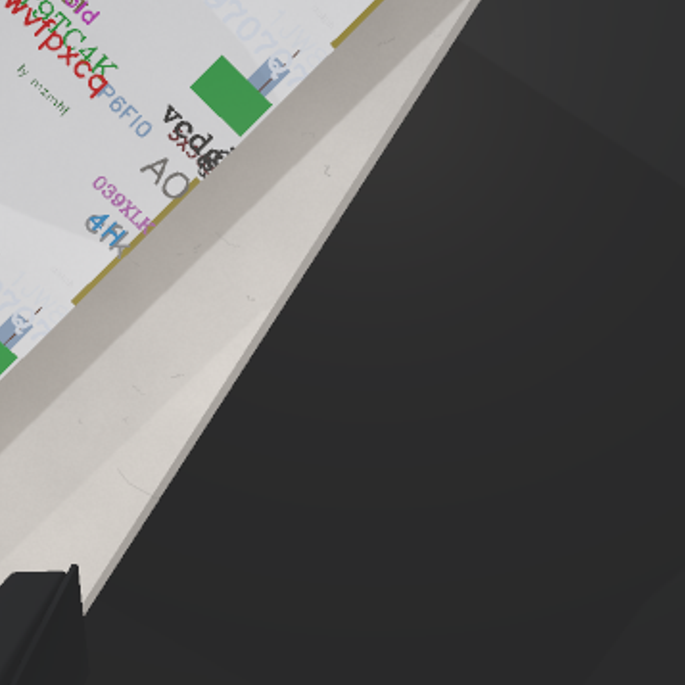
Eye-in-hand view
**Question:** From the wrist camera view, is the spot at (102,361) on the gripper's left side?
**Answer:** yes

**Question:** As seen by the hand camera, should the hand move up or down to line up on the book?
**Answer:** up

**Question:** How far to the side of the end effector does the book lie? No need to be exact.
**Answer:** left by 6 centimeters

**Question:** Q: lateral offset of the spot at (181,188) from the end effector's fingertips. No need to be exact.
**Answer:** left by 5 centimeters

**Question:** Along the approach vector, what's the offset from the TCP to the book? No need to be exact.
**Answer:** 12 centimeters

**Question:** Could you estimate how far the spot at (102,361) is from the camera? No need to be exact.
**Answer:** 26 centimeters

